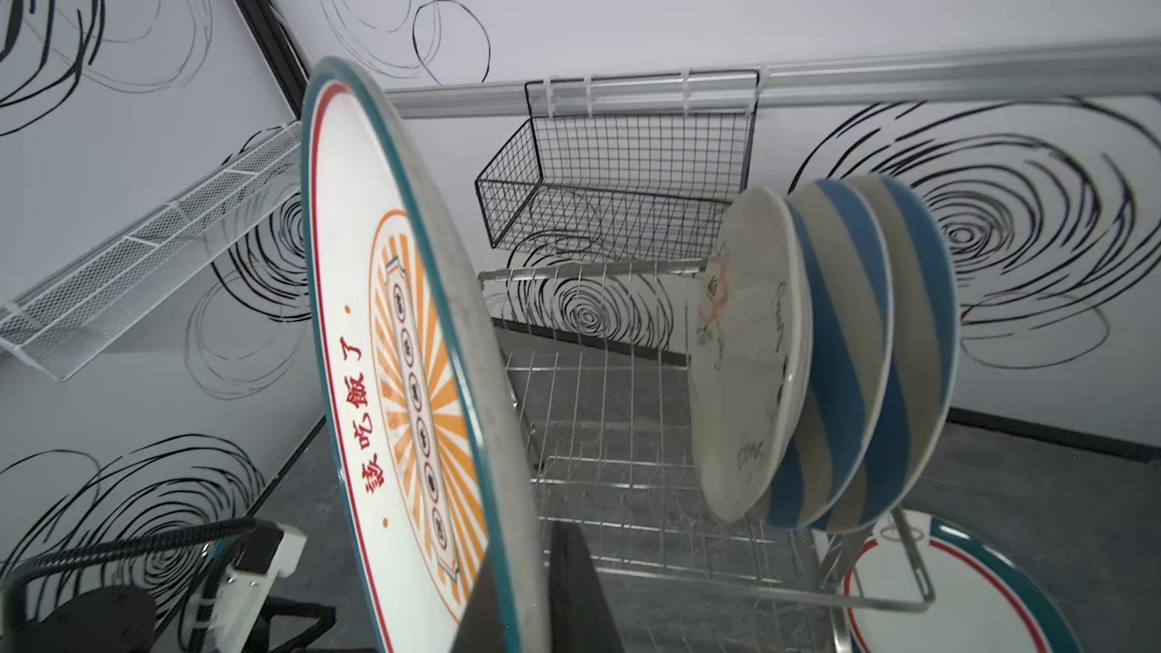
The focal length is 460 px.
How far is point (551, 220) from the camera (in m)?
0.737
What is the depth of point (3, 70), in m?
0.475
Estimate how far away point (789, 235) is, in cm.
22.9
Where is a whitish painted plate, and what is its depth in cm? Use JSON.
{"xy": [749, 265], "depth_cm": 30.4}
